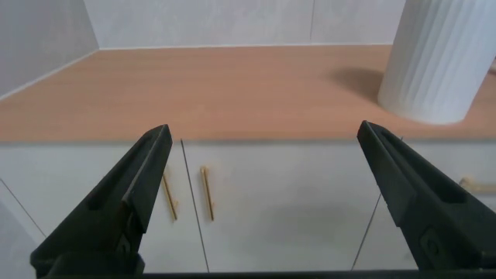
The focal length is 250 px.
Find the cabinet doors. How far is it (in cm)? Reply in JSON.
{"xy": [271, 194], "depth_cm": 52.3}
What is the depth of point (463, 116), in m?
0.430
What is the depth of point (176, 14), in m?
0.842
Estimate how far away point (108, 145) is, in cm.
43.8
